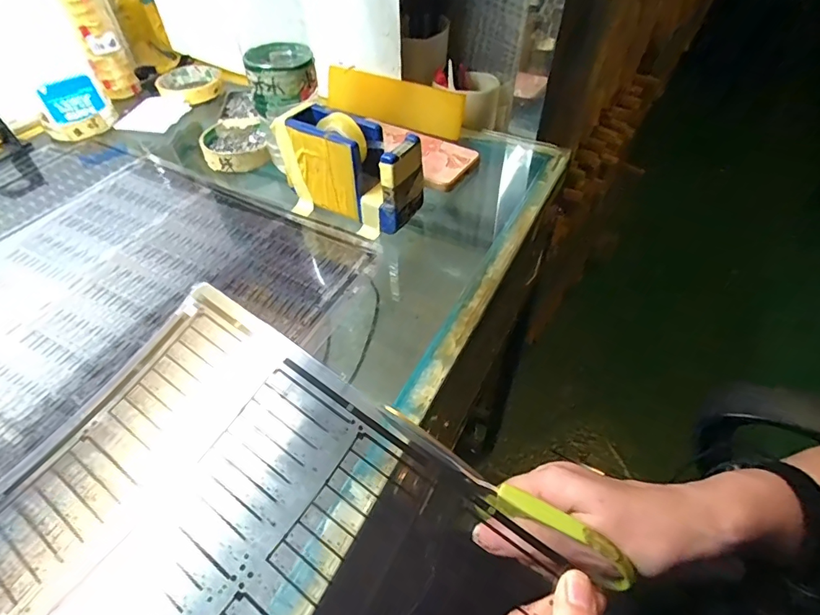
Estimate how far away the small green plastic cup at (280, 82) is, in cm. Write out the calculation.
Edges: (252, 47), (271, 122)
Physical size ≈ 7.5 cm
Apparent size = sqrt((271 - 252)^2 + (122 - 47)^2) = 77 px
Focal length ≈ 450 px
Depth = focal length * physical size / apparent size = 450 * 7.5 / 77 = 43.8 cm
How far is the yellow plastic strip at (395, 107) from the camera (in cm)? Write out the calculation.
Edges: (327, 85), (462, 119)
Physical size ≈ 17.2 cm
Apparent size = sqrt((462 - 327)^2 + (119 - 85)^2) = 139 px
Depth = focal length * physical size / apparent size = 450 * 17.2 / 139 = 55.7 cm
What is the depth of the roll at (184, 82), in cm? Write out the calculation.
Edges: (157, 90), (221, 75)
Physical size ≈ 9.1 cm
Apparent size = sqrt((221 - 157)^2 + (90 - 75)^2) = 66 px
Depth = focal length * physical size / apparent size = 450 * 9.1 / 66 = 62.0 cm
